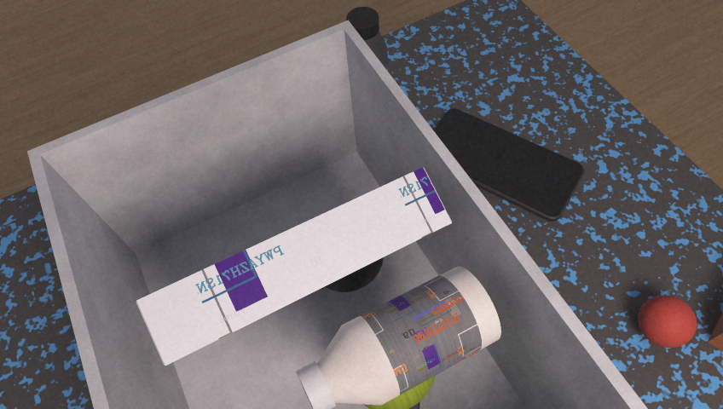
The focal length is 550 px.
**distance from camera to the phone at [510, 164] (cm)?**
55.7

**Estimate the true distance between point [687, 327] and the bottle at [403, 342]. Give it in cm.**
25.7

**Who is nearer to the camera, the ball at [667, 321] or the box at [291, 265]?**
box

**For this image, determine the depth of the bottle at [403, 342]. Give it in cm.**
32.8

**is the camera less than 30 cm away from point [211, 352]
(Y/N)**
N

**Does the camera see point [687, 327] at a greater distance than point [469, 17]? (Y/N)**
N

**Find the depth of point [292, 176]. Give it in cm.**
56.2

